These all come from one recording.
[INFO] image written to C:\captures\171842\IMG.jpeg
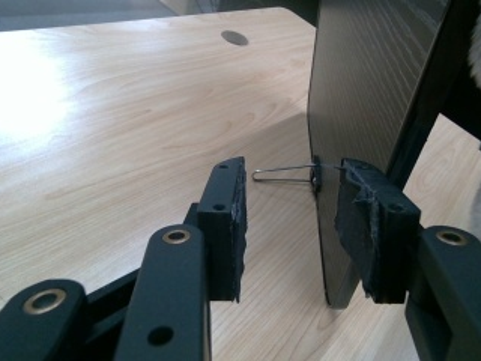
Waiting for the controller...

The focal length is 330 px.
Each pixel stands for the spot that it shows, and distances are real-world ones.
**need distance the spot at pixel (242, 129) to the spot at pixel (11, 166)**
About 23.3 cm, straight-line.

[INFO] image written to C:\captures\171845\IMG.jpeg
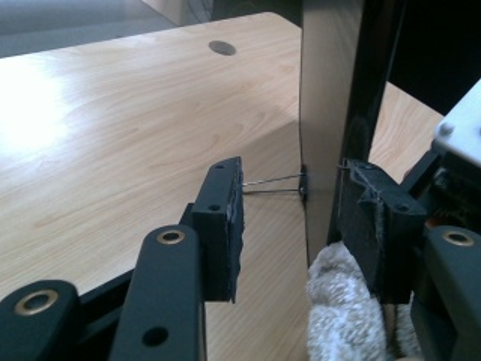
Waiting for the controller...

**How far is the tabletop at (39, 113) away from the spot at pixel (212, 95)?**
About 20.9 cm apart.

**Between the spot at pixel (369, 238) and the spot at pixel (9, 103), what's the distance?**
The distance is about 41.2 cm.

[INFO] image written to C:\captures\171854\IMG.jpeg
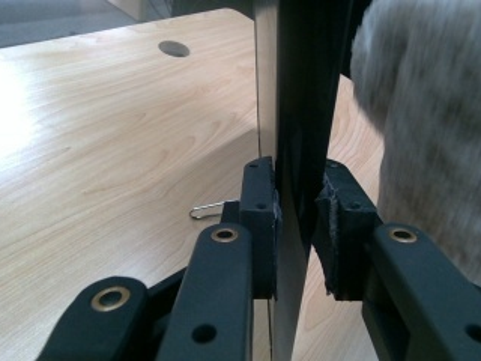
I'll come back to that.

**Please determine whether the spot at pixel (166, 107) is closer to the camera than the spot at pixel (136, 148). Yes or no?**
No.

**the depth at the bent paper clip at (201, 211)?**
It's 32.4 cm away.

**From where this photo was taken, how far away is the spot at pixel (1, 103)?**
Close to 35.3 cm.

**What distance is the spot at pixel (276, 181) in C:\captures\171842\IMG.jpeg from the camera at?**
The depth is 35.9 cm.

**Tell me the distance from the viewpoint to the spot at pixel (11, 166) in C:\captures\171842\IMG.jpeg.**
Approximately 28.4 cm.

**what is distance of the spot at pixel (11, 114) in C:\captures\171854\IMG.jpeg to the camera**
Depth: 34.5 cm.

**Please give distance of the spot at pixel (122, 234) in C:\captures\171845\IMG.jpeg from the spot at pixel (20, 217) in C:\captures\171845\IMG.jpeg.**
8.3 cm

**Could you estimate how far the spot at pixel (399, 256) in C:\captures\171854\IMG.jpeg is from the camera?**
I'd estimate 6.5 cm.

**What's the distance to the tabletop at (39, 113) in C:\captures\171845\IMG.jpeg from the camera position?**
Somewhere near 36.7 cm.

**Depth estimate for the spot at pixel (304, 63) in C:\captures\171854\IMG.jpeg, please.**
Estimated at 7.2 cm.

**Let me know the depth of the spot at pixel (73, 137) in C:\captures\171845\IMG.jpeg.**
It's roughly 35.4 cm from the lens.

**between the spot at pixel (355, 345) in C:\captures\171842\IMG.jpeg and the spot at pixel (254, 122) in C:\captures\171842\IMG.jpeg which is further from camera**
The spot at pixel (254, 122) in C:\captures\171842\IMG.jpeg, I'd say.

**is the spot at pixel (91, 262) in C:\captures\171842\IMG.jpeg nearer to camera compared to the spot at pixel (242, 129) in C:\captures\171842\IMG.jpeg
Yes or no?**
Yes.

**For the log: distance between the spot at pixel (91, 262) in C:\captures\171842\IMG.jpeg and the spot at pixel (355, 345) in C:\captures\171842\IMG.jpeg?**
I get 21.8 cm.

